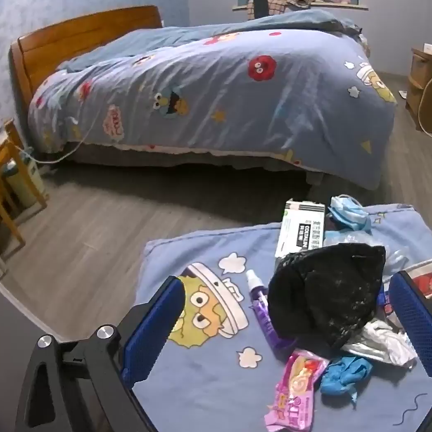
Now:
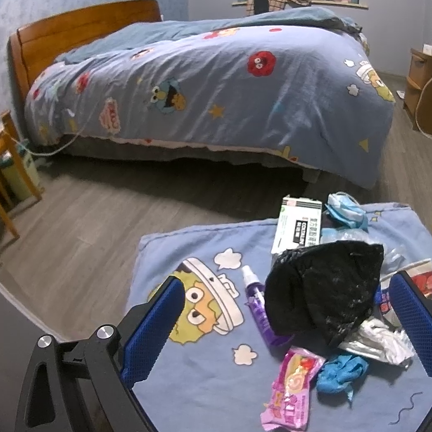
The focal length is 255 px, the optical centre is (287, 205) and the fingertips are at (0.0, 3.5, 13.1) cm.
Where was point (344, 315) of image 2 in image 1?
[347, 317]
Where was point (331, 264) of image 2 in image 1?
[332, 267]
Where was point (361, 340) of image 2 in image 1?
[365, 341]
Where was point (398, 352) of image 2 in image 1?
[402, 353]
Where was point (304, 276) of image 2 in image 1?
[306, 279]
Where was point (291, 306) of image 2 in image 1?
[292, 308]
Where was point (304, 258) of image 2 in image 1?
[306, 261]
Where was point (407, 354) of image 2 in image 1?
[411, 355]
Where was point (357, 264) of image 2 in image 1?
[359, 266]
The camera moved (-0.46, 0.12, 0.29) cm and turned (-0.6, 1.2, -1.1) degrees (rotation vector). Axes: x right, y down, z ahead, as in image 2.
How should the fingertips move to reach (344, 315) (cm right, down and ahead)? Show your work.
Match in image 1: (347, 317)
Lens distortion: too large to triangulate
Estimated depth ~ 26.9 cm
Right of the camera ~ 6.5 cm
Down from the camera ~ 12.6 cm
Offset = (right, down, depth) - fingertips = (6.5, 12.6, 26.9) - (0.0, 3.5, 13.1) = (6.5, 9.1, 13.8) cm
Between the fingers? no
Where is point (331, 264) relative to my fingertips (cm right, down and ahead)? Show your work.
Match in image 1: (332, 267)
Lens distortion: small
With the camera's turn undone = (332, 267) rotated by (0.6, -1.2, 1.1) degrees = (325, 265)
Parallax in x = 325 - 331 = -6 px, too small to triangulate
Estimated depth ~ 28.4 cm
Right of the camera ~ 4.9 cm
Down from the camera ~ 6.8 cm
Offset = (right, down, depth) - fingertips = (4.9, 6.8, 28.4) - (0.0, 3.5, 13.1) = (4.9, 3.3, 15.3) cm
Between the fingers? no
